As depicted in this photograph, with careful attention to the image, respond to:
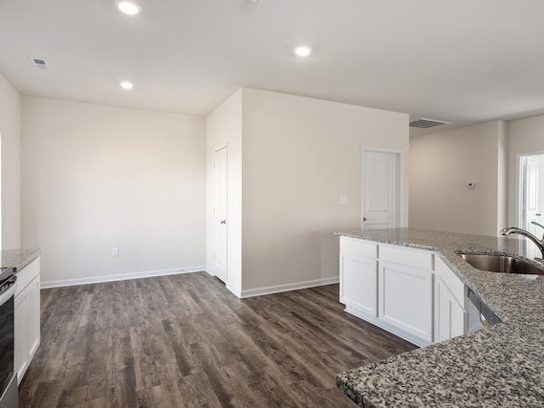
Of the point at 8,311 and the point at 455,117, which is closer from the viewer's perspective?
the point at 8,311

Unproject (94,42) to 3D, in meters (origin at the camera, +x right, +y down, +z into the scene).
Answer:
(-1.55, -1.41, 2.96)

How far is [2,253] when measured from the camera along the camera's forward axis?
250 centimetres

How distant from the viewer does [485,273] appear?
1.60 metres

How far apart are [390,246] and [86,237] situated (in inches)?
165

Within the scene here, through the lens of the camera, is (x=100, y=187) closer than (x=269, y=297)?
No

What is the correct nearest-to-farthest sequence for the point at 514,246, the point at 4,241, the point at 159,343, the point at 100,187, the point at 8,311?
1. the point at 8,311
2. the point at 514,246
3. the point at 159,343
4. the point at 4,241
5. the point at 100,187

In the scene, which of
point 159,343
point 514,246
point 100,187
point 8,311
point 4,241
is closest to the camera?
point 8,311

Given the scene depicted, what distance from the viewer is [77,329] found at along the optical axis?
3.22 metres

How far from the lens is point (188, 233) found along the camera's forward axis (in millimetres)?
5552

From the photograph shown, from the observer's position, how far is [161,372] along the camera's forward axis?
2408 mm

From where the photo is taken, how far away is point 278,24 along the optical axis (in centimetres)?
262

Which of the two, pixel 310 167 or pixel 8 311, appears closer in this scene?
pixel 8 311

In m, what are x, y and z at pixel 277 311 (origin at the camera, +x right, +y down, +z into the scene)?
(0.07, 1.17, 3.65)

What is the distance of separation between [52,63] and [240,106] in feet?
6.46

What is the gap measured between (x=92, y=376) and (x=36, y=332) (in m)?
0.66

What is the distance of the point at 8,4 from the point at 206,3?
1407 millimetres

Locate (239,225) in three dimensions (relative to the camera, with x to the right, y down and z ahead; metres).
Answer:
(-0.40, 0.27, 4.18)

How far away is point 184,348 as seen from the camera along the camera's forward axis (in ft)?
9.13

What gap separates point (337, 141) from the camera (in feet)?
15.6

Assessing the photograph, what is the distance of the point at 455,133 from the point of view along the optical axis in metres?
6.43

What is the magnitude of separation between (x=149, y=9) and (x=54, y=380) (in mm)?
2672

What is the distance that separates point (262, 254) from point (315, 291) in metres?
0.86
